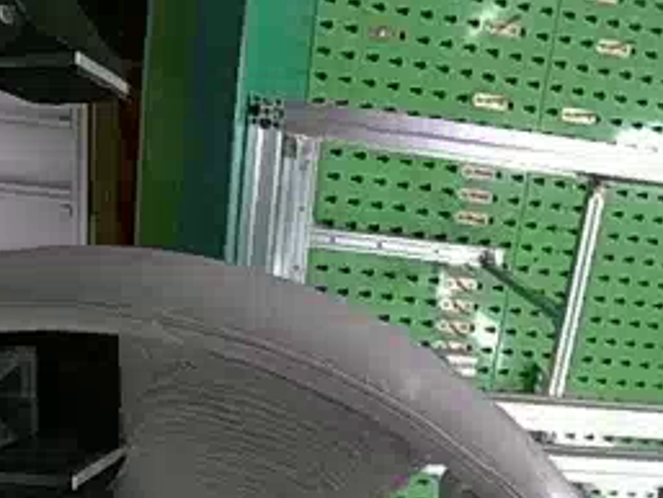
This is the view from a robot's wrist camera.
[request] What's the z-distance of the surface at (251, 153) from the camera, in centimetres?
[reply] around 35.8 centimetres
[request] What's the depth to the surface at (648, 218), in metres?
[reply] around 1.218 metres
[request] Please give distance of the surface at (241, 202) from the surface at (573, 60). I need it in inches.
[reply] around 41.7 inches
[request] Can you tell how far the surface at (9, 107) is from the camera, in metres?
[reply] around 0.813 metres
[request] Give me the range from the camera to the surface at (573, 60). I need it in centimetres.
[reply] around 116.1 centimetres
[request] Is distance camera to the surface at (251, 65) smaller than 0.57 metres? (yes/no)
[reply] yes
